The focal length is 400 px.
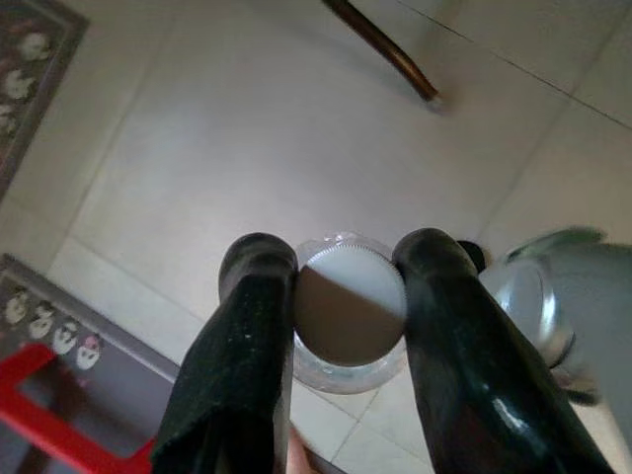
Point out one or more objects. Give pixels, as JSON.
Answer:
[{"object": "clear jar", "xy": [348, 306]}]

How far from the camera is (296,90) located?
0.62 meters

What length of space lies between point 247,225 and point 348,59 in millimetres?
300

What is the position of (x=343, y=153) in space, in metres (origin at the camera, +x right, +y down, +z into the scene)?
(0.035, -0.128, 0.616)

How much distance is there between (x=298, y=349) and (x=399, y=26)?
24.13 inches

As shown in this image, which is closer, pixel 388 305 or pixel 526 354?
pixel 526 354

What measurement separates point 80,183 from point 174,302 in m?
0.26

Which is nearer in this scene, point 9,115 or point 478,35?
point 478,35

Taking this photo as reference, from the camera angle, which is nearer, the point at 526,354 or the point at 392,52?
the point at 526,354

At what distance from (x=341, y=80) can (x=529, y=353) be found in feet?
1.98

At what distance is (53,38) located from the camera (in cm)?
67.5

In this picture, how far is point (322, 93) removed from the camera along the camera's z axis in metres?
0.62

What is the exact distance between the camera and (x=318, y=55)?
0.61m

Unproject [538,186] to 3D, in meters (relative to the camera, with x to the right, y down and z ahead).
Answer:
(0.326, -0.077, 0.599)

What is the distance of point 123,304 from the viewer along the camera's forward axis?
69.4 centimetres

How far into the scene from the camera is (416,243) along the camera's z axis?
3.53 inches

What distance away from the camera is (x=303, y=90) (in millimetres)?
619

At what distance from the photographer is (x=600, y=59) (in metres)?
0.56
